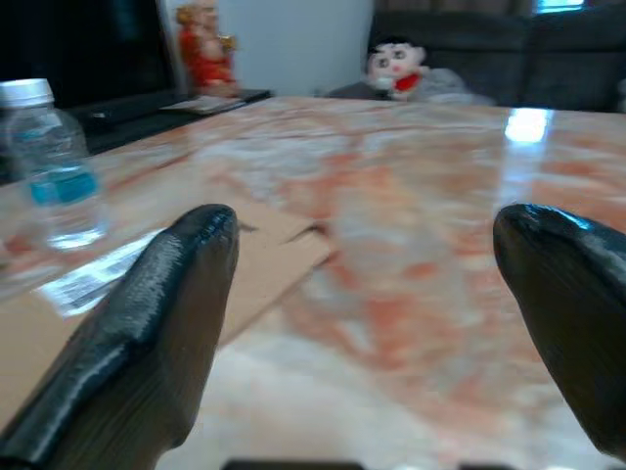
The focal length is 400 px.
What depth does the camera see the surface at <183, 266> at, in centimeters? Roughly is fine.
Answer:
Approximately 7 centimeters.
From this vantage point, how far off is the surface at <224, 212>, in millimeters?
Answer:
92 millimeters or so.
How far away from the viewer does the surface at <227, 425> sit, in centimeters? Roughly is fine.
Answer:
I'd say 19 centimeters.
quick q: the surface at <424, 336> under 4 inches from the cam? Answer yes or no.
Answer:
no
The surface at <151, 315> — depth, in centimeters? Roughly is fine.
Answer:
Approximately 6 centimeters.
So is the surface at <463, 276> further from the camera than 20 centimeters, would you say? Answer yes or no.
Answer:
yes
